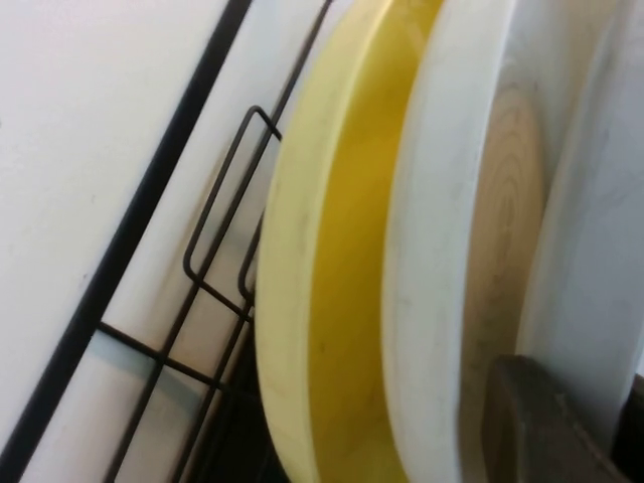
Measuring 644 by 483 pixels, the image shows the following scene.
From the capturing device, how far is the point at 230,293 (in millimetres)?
288

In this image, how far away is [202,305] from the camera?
27.2cm

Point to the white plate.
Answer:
(453, 253)

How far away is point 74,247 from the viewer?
20.4 cm

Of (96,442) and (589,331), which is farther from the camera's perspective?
(96,442)

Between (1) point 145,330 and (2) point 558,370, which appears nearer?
(2) point 558,370

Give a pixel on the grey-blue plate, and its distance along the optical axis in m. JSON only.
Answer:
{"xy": [594, 243], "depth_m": 0.097}

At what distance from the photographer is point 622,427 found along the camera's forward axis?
0.10m

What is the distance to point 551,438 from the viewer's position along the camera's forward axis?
8.5cm

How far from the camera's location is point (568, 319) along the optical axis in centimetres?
10.0

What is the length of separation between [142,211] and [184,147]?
1.27 inches

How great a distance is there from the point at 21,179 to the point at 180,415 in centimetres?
13.3

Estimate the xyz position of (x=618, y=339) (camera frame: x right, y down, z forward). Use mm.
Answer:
(47, 15, 98)

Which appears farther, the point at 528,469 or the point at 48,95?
the point at 48,95

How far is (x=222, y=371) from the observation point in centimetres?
28.9

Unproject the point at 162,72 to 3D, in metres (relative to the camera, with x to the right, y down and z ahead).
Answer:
(-0.059, -0.064, 0.226)

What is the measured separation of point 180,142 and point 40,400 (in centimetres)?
10.6

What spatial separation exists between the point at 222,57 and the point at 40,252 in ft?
0.36

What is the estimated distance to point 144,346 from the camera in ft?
0.80
